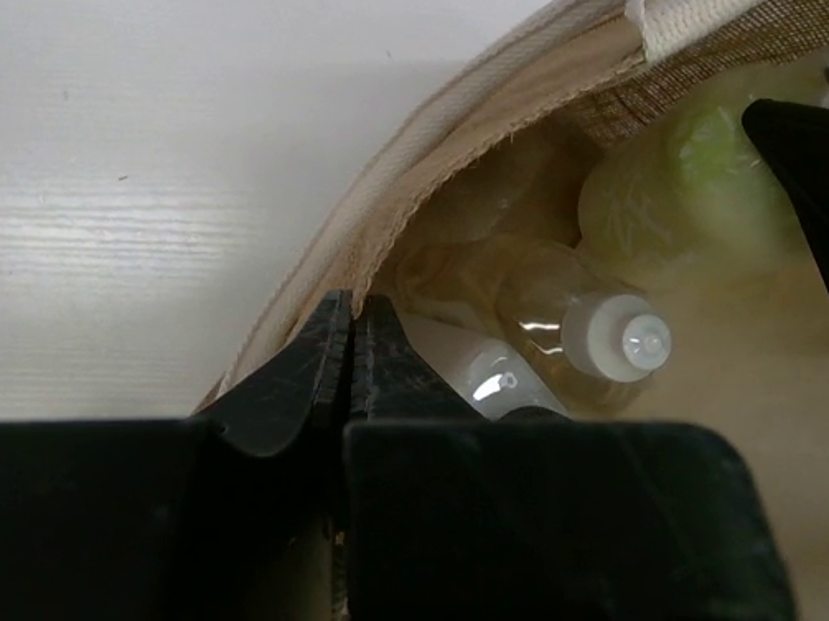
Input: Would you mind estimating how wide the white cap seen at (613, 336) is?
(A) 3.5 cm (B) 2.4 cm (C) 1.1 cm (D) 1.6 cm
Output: A
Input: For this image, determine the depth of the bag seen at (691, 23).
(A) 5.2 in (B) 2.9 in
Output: A
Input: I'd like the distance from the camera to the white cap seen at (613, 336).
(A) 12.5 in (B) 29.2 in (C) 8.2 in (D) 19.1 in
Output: C
